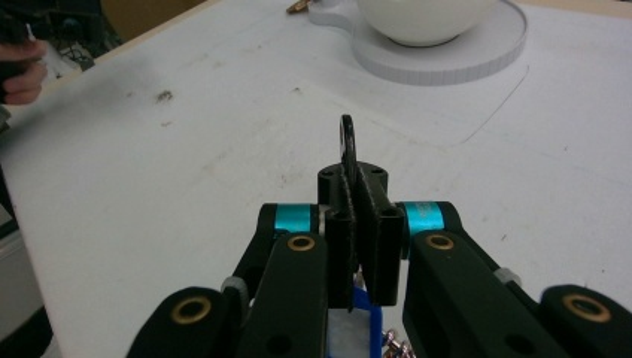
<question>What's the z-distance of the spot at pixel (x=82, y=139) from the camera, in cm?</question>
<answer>34 centimetres.</answer>
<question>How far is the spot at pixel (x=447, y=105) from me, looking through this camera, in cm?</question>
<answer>27 centimetres.</answer>
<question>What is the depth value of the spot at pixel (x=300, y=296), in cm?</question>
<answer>6 centimetres.</answer>
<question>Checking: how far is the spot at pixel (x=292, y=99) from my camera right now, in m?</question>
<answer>0.31 metres.</answer>
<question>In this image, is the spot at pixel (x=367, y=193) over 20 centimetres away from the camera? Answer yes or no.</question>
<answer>No.</answer>
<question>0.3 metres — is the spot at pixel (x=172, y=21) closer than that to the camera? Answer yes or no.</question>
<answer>No.</answer>
